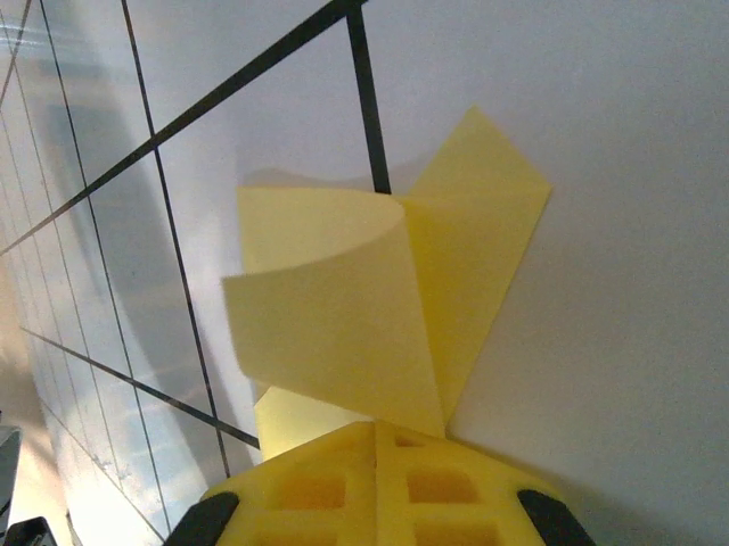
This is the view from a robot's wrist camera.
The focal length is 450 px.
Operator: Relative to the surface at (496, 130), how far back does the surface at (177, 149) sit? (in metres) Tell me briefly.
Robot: Depth difference is 0.074 m.
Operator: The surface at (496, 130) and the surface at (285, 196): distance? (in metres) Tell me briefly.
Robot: Approximately 0.050 m.
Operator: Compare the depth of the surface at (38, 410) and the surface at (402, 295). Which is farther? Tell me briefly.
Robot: The surface at (38, 410) is the more distant one.
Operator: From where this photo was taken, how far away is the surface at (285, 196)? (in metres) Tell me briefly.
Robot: 0.098 m or so.
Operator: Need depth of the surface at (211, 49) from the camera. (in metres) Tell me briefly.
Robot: 0.112 m, roughly.
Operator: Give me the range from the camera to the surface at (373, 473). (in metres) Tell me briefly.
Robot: Around 0.068 m.
